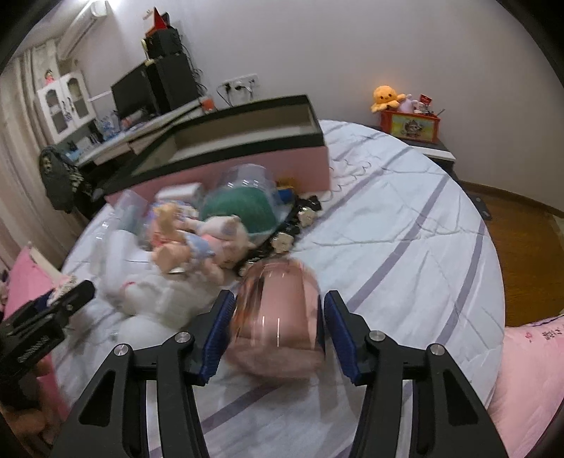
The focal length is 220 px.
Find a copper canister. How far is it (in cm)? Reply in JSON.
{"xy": [278, 317], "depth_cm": 8.7}
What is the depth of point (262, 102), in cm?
33.6
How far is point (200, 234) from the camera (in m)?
0.145
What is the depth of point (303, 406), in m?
0.086
